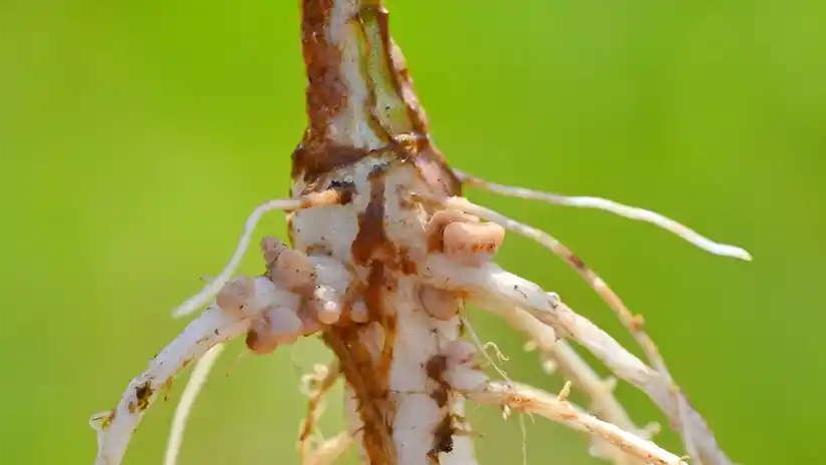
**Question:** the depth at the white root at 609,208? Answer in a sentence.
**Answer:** The range from the camera to the white root at 609,208 is 11.0 centimetres.

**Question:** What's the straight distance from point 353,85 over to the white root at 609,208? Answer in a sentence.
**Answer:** Between point 353,85 and the white root at 609,208, the distance is 2.2 centimetres.

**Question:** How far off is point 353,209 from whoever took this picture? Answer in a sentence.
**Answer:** The z-distance from the camera to point 353,209 is 11.1 centimetres.

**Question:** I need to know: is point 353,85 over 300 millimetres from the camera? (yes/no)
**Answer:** no

